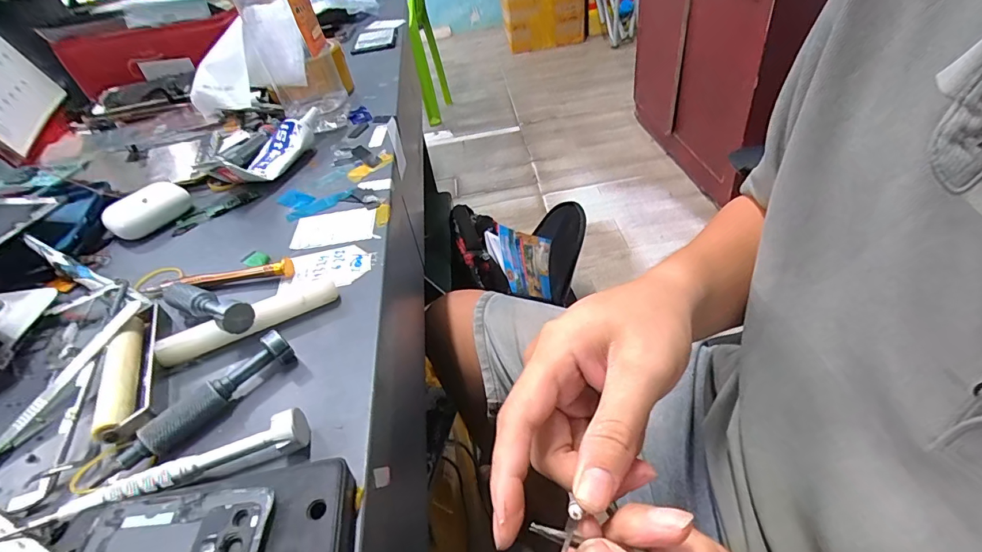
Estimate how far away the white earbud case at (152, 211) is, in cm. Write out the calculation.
Endpoints: (107, 230), (187, 191)
Actual span ≈ 7.1 cm
Apparent span = √((187 − 107)² + (230 − 191)²) = 89 px
Focal length ≈ 450 px
Distance from the camera = focal length × actual span / apparent span = 450 × 7.1 / 89 = 35.9 cm
